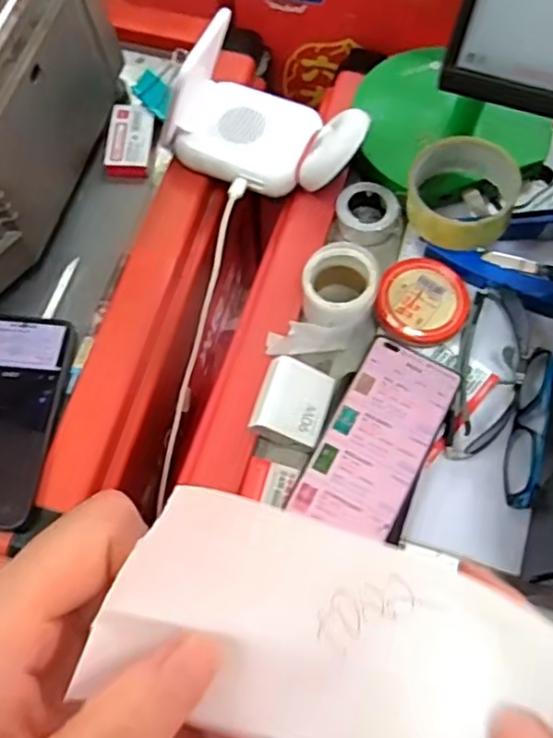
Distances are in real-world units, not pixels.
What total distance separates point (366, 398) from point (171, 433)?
167 mm

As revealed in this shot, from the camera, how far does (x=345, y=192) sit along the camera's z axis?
557 millimetres

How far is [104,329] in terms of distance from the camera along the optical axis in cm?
52.6

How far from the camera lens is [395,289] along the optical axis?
0.521m

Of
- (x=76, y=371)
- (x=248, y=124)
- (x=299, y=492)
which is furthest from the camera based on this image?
(x=248, y=124)

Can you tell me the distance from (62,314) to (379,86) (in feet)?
1.117

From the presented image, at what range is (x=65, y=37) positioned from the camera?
49.0cm

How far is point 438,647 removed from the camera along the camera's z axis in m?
0.180

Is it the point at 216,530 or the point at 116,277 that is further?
the point at 116,277

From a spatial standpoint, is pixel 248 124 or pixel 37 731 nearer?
pixel 37 731

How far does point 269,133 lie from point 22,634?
1.612 feet

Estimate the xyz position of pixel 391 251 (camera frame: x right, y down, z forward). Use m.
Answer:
(0.100, -0.102, 0.573)

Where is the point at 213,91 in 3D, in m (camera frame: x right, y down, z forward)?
(-0.054, -0.240, 0.573)

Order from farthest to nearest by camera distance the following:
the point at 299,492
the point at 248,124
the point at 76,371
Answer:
the point at 248,124
the point at 76,371
the point at 299,492

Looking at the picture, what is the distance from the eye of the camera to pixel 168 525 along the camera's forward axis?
0.149 meters

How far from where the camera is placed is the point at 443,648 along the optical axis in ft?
0.590

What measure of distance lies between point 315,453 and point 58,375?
0.659 feet

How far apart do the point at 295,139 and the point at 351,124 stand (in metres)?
0.053

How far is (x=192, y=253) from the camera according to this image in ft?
1.894

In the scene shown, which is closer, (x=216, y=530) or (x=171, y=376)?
(x=216, y=530)

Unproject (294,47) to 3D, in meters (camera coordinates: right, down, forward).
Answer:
(0.019, -0.331, 0.678)

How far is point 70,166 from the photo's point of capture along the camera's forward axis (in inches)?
21.42

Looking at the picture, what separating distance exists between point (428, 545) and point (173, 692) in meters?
0.353
